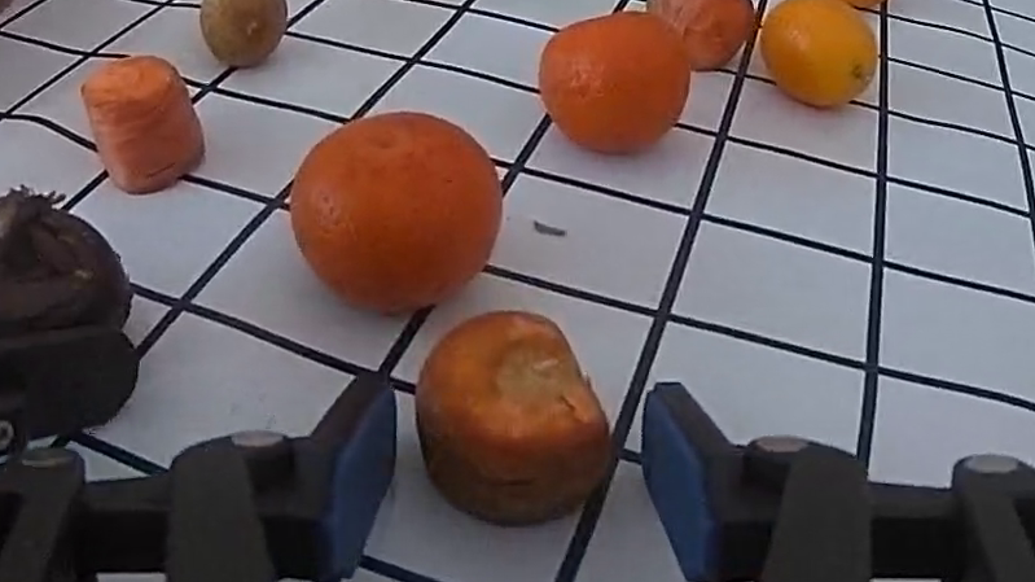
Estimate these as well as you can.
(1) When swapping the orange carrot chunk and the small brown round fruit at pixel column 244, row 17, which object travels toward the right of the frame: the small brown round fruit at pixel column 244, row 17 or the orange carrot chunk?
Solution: The small brown round fruit.
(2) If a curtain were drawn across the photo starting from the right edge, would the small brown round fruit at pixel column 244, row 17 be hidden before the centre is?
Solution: No.
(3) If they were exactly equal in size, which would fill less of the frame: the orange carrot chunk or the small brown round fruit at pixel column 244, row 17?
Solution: The small brown round fruit.
